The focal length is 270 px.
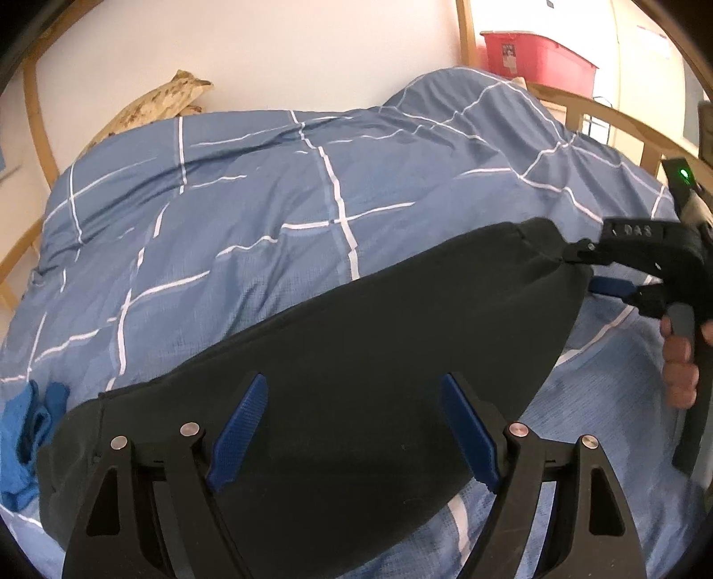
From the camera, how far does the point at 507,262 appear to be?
0.655 feet

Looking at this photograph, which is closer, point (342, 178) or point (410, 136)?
point (342, 178)

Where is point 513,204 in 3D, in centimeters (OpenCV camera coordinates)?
(20.8, -12.8, 29.5)

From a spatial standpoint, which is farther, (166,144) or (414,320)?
(166,144)

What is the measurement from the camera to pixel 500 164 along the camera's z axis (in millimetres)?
362

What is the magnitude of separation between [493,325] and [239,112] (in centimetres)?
78.9

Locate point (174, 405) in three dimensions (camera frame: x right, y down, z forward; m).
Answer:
(-0.122, 0.069, 0.149)

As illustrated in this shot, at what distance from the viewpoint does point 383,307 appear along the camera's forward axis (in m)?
0.185

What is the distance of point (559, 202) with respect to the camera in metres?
0.273

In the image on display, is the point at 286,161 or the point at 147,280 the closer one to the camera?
the point at 147,280

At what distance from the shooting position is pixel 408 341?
16.7cm

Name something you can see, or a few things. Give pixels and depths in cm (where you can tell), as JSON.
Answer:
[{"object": "folded blue cloth", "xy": [22, 441]}, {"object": "black pants", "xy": [357, 356], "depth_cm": 16.4}, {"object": "red box", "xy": [535, 54]}, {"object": "wooden bed rail", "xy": [615, 120]}, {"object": "pillow", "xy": [156, 107], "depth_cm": 42.7}, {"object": "blue checked duvet", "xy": [268, 201], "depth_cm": 35.4}]

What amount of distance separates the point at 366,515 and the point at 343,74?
1119 mm

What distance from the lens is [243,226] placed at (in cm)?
32.5

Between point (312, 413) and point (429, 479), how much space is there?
2.87 inches

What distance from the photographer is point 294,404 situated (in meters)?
0.148

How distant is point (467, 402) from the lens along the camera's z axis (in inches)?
3.45

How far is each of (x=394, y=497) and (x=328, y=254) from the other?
0.230 m
